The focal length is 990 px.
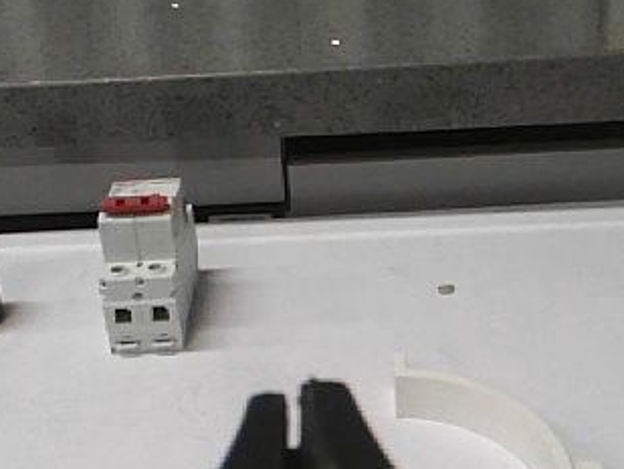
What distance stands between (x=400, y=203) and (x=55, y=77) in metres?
0.21

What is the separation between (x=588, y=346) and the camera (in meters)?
0.47

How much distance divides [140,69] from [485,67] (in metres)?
0.19

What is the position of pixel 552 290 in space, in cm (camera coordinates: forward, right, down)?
(50.9, 12.2, 2.8)

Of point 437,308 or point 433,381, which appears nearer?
point 433,381

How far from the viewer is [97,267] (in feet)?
1.83

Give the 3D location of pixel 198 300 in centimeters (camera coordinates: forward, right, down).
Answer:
(52.1, -5.9, 3.4)

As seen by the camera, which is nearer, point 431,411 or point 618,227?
point 431,411

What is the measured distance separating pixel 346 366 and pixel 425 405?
2.04 inches

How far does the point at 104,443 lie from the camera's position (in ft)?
1.39

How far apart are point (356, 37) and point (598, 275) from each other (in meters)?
0.20

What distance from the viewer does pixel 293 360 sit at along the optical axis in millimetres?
469

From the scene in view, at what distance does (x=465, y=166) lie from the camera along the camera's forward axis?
1.923ft

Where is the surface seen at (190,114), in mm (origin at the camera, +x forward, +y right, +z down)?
(554, -68, -67)

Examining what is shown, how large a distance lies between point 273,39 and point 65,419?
0.27 meters

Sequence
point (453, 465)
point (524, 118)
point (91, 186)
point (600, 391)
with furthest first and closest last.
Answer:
point (91, 186)
point (524, 118)
point (600, 391)
point (453, 465)

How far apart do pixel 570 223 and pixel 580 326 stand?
0.344ft

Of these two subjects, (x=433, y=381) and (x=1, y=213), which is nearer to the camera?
(x=433, y=381)

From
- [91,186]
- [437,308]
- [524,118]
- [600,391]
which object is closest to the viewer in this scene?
[600,391]

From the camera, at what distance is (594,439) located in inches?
16.09

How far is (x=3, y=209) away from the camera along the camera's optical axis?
601mm

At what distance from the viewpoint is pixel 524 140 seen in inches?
23.12

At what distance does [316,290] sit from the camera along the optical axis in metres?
0.52
